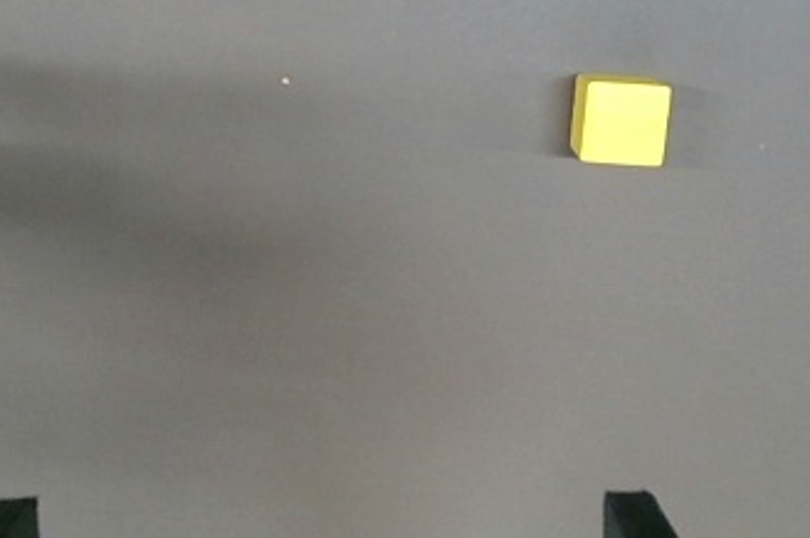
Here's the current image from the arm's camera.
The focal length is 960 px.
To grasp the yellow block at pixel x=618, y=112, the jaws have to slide right.
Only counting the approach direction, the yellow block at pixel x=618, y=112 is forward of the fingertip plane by 42 centimetres.
